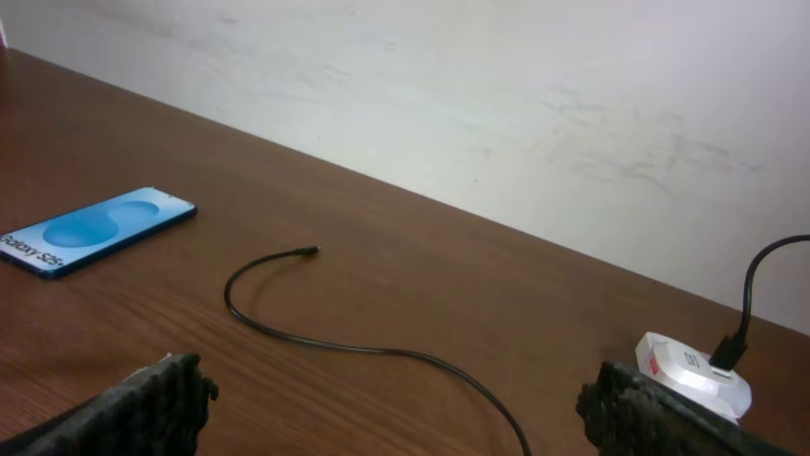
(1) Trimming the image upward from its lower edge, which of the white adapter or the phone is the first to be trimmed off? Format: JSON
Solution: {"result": "the white adapter"}
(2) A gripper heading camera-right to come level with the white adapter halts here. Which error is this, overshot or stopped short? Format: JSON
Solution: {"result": "stopped short"}
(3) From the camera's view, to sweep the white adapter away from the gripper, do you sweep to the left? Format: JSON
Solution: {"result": "no"}
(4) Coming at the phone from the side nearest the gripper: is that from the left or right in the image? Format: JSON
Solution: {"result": "right"}
